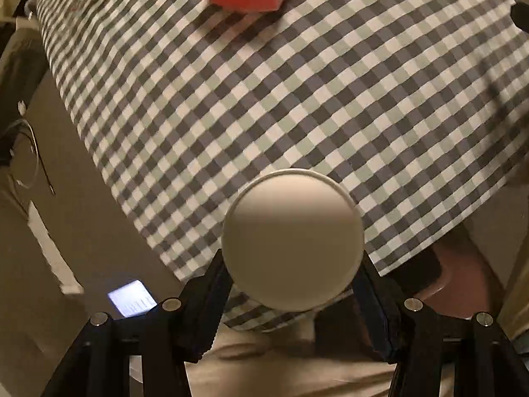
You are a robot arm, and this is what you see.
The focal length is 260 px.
Let's figure out how wide the white paper cup is. Measure in inches. Tell me briefly. It measures about 2.0 inches.
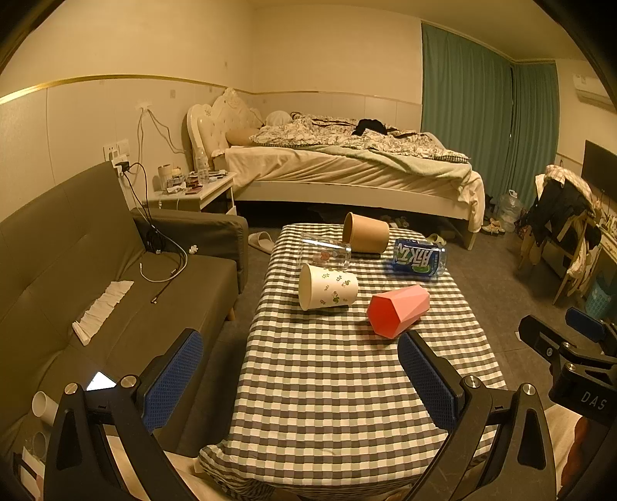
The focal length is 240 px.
Let's figure out how wide the brown paper cup at [365, 234] is. Measure in inches. Tell me briefly. It measures about 3.0 inches.
